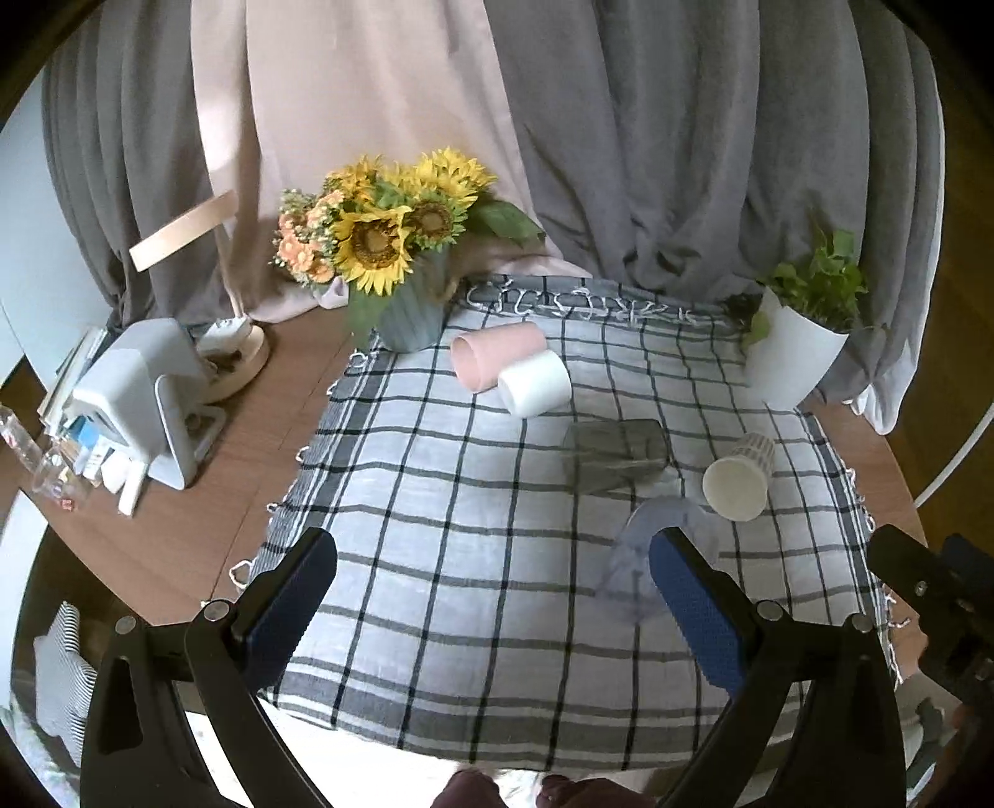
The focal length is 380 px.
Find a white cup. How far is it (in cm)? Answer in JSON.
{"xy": [737, 481], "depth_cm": 31.8}
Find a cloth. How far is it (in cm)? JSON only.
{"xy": [460, 635], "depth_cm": 28.0}
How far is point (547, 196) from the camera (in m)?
0.527
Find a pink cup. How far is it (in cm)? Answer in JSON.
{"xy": [484, 352], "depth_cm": 42.8}
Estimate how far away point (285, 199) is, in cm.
31.1
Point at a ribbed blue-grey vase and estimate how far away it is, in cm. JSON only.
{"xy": [409, 326], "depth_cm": 49.7}
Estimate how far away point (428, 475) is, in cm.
39.0
